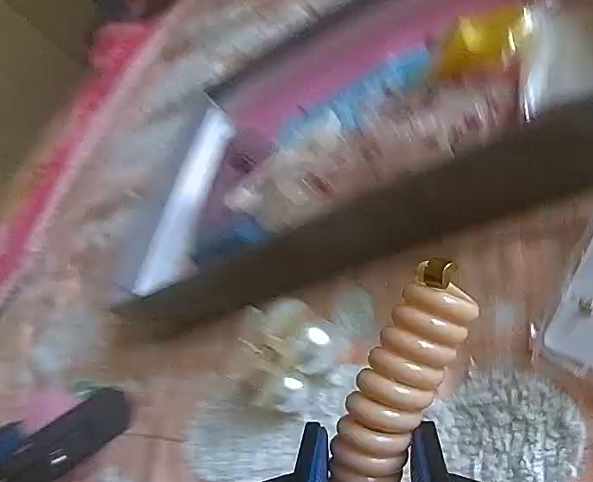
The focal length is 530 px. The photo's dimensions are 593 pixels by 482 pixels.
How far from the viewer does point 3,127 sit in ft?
7.895

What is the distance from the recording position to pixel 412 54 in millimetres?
320

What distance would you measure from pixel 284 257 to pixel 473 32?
14.0 centimetres

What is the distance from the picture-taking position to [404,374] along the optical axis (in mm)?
114

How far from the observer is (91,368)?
0.366 m

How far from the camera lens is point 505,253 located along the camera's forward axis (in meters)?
0.190

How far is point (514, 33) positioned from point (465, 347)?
0.464 feet

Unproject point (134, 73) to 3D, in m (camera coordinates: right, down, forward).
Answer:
(-0.330, -0.340, 1.002)

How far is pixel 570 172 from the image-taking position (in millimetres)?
174

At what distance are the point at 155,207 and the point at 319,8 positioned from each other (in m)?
0.274

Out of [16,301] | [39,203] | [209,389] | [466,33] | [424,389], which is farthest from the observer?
[39,203]

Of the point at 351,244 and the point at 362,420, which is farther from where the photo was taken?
the point at 351,244

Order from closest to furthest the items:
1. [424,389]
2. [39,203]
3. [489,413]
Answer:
[424,389] < [489,413] < [39,203]

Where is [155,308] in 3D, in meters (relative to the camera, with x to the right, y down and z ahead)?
(-0.079, 0.035, 0.287)

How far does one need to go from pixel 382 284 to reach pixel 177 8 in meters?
1.185

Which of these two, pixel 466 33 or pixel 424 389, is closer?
pixel 424 389

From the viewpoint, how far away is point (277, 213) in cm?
24.1

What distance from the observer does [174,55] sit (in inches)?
31.69

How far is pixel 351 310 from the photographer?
227 millimetres

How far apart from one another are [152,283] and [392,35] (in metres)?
0.235

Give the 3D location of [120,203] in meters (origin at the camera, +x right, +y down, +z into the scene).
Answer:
(-0.182, -0.042, 0.529)

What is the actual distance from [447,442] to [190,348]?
0.167 metres

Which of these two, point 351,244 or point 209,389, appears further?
point 209,389
